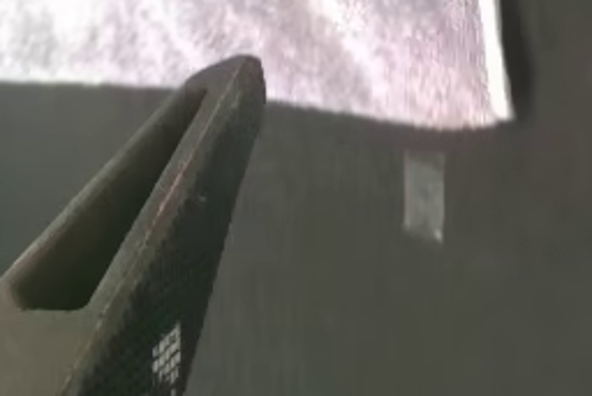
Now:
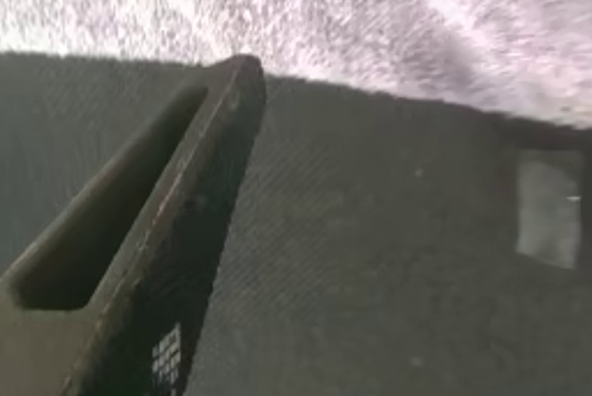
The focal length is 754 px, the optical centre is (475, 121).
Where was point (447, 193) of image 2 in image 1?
[354, 184]
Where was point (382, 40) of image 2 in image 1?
[313, 72]
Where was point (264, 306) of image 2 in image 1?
[218, 281]
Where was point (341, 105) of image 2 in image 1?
[287, 115]
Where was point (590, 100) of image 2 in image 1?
[443, 108]
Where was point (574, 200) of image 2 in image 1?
[441, 191]
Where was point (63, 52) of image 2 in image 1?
[91, 83]
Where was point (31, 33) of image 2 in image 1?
[70, 70]
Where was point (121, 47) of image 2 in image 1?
[134, 79]
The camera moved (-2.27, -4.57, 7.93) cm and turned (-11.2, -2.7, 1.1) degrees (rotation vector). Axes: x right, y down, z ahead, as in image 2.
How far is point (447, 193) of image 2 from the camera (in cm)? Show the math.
Match in image 1: (354, 184)
Lens distortion: small
Without the rotation = (354, 184) rotated by (11.2, 2.7, -1.1) degrees = (390, 38)
Disparity in y = 38 - 193 = -155 px
Pixels from centre = 38 - 121 = -83 px
Depth = (focal length × move down - pixels from centre × move ahead) / disparity = (754 × (-4.57) - (-83) × 7.93) / (-155) = (-3445.78 - (-658.19)) / (-155) = -2787.59 / (-155) = 18.0 cm
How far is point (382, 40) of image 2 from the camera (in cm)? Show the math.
Match in image 1: (313, 72)
Lens distortion: small
Without the rotation = (313, 72) rotated by (11.2, 2.7, -1.1) degrees = (343, -76)
Disparity in y = -76 - 40 = -116 px
Pixels from centre = -76 - 121 = -197 px
Depth = (focal length × move down - pixels from centre × move ahead) / disparity = (754 × (-4.57) - (-197) × 7.93) / (-116) = (-3445.78 - (-1562.21)) / (-116) = -1883.57 / (-116) = 16.2 cm
